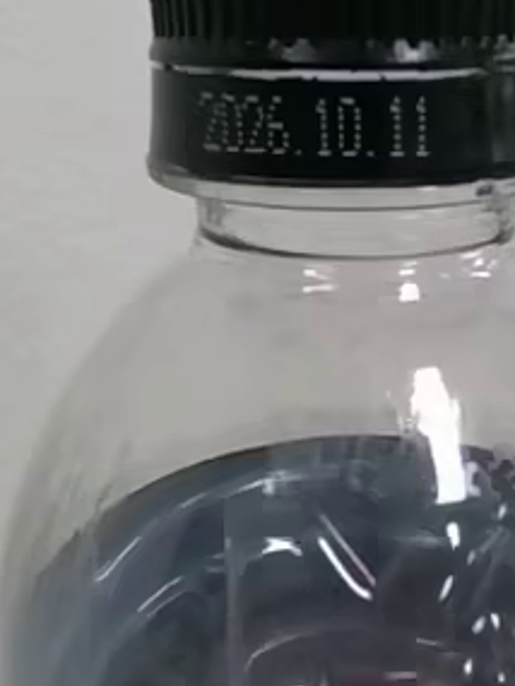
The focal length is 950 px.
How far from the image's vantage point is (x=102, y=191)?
0.716 ft

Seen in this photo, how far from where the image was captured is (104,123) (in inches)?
8.50

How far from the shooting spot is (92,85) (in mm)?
213

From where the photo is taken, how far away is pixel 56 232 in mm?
217
